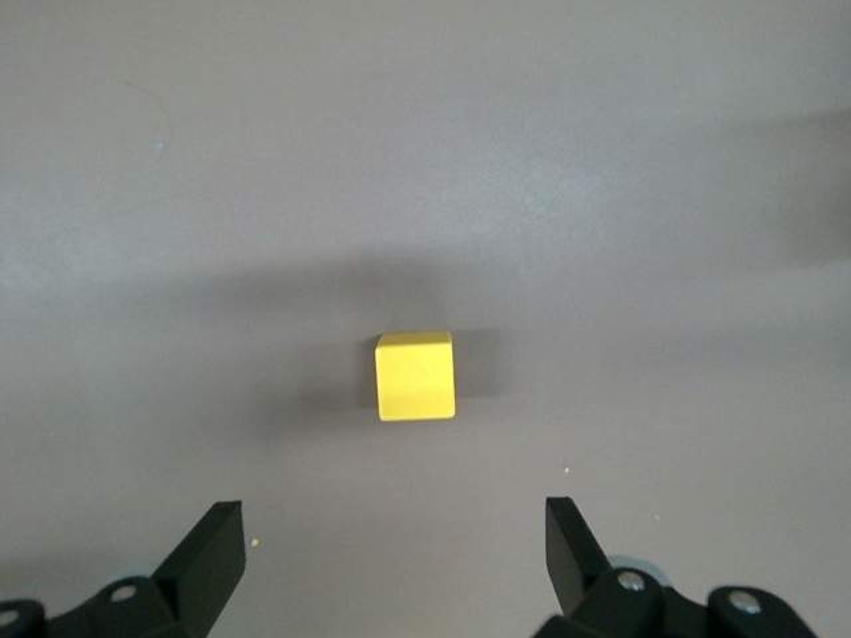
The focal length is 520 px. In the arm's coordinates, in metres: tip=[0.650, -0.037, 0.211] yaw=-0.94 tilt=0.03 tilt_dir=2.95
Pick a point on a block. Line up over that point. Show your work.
Block: pixel (415, 375)
Where the gripper would land: (414, 379)
Error right in the picture ≈ 0.001 m
Error up in the picture ≈ 0.003 m
Picture right, in the arm's axes = (cos(yaw), sin(yaw)) = (cos(-0.94), sin(-0.94)) = (0.590, -0.808)
Picture up, in the arm's axes = (-sin(yaw), cos(yaw)) = (0.808, 0.590)
Move = error right × picture right + error up × picture up = 0.001 × (0.590, -0.808) + 0.003 × (0.808, 0.590) = (0.003, 0.001) m
Target = tip + move = (0.650, -0.037) + (0.003, 0.001) = (0.653, -0.036) m
Distance to move = √(0.003² + 0.001²) = 0.003 m
Lined up already (within 0.02 m)? 0.003 < 0.02, so yes
